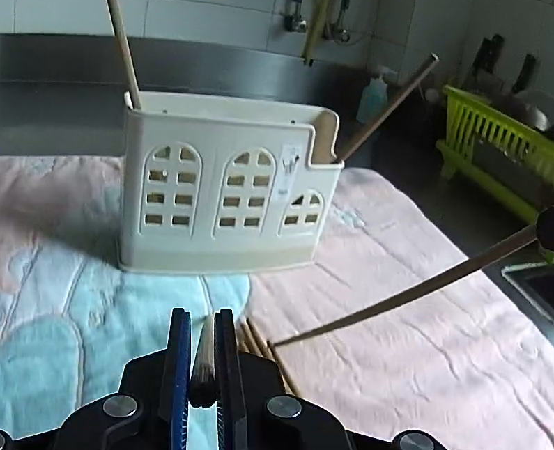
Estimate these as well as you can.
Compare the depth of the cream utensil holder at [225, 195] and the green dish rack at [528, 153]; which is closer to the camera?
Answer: That's the cream utensil holder.
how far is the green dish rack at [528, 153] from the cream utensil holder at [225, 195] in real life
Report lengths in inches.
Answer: I'd say 23.5 inches.
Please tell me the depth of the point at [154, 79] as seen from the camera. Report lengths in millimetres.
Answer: Roughly 1008 millimetres from the viewpoint.
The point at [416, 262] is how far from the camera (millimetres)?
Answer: 482 millimetres or so.
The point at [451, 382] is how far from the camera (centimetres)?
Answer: Looks like 32.4 centimetres.
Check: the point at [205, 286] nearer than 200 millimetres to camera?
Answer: no
